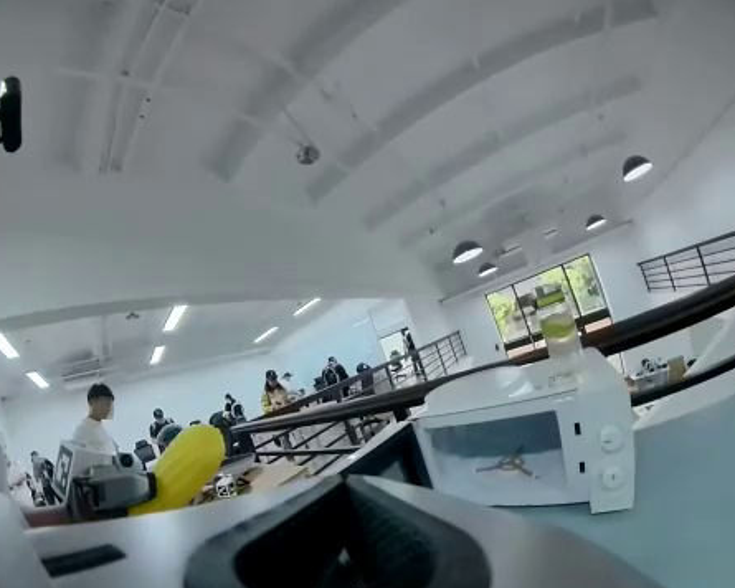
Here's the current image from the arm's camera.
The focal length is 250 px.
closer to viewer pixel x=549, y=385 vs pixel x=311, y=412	Pixel x=549, y=385.
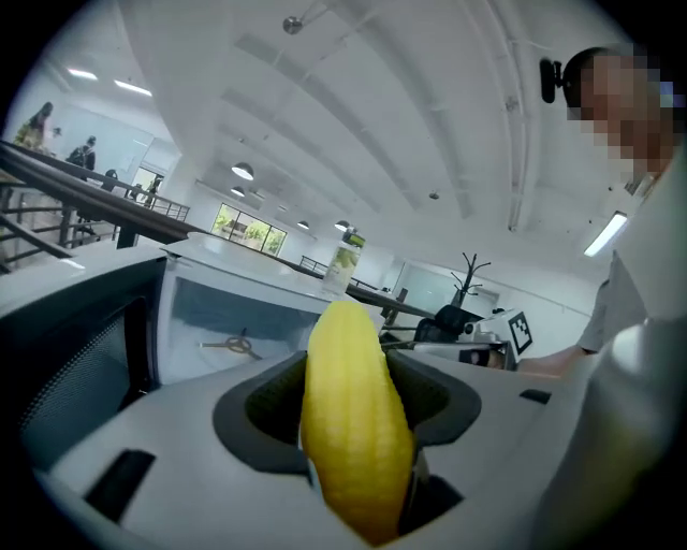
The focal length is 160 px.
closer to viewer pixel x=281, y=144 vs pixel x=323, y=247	Pixel x=281, y=144.
